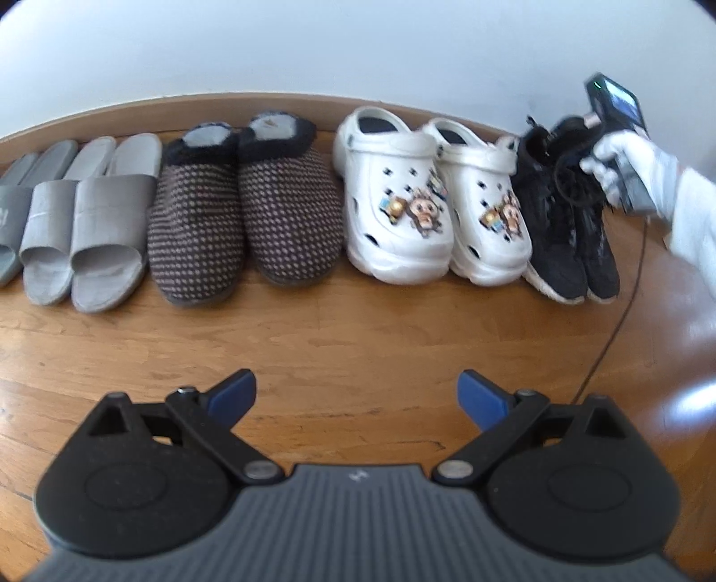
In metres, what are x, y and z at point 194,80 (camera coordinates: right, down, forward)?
(-0.210, -0.281, 0.316)

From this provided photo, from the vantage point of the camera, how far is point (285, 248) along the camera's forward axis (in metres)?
0.28

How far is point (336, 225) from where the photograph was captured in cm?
31.1

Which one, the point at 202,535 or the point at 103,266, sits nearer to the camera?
the point at 202,535

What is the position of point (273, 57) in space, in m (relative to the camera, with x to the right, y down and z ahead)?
(-0.104, -0.294, 0.312)

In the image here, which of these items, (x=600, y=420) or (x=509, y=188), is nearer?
(x=600, y=420)

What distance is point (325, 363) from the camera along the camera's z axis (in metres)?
0.30

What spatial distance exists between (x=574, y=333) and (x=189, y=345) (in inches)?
18.24

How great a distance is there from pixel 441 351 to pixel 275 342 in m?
0.16

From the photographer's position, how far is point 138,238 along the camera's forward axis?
0.879 ft

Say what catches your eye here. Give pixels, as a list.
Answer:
- thin cable (614,332)

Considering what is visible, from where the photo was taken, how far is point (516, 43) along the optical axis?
29.4 cm

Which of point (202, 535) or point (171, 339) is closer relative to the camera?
point (202, 535)

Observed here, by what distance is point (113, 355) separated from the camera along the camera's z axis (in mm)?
254

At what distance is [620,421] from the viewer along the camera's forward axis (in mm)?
69

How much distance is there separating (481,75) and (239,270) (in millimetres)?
389

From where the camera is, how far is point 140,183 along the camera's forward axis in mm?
274

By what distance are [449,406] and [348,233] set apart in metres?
0.20
